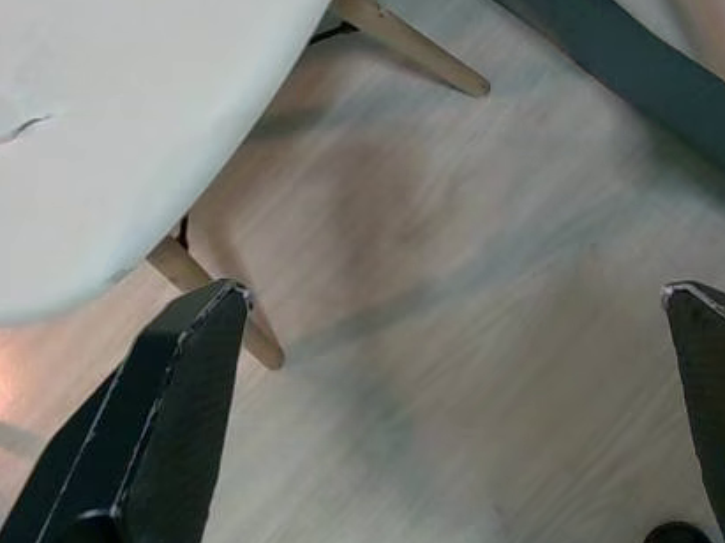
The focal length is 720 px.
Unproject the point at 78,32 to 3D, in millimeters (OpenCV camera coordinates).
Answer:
(-152, -128, 386)

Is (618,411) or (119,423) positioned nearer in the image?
(119,423)

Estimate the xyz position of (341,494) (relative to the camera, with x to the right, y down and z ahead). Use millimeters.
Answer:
(-18, 205, 685)

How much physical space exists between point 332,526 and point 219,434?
62.0cm

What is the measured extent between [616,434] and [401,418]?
0.632ft

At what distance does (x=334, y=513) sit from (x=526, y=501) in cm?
17.6

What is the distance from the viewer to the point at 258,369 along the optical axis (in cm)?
72.5

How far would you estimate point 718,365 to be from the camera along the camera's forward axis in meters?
0.092

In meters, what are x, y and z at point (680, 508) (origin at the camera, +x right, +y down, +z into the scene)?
(0.270, 0.202, 0.609)

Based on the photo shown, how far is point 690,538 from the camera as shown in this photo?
0.597 meters

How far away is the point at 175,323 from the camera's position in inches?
3.64

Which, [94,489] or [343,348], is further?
[343,348]

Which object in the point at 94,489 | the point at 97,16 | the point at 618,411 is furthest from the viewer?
the point at 618,411

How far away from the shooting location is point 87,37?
1.258 ft

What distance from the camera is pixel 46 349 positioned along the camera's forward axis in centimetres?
80.4

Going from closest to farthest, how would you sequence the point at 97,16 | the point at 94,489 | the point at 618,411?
1. the point at 94,489
2. the point at 97,16
3. the point at 618,411

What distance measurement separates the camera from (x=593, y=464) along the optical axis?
24.79 inches

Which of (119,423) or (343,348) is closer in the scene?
(119,423)

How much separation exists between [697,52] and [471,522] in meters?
0.436

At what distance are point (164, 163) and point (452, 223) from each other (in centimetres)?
38.2

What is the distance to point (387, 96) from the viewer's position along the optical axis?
2.392 feet

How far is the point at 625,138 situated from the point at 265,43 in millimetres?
426

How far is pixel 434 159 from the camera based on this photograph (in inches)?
27.75
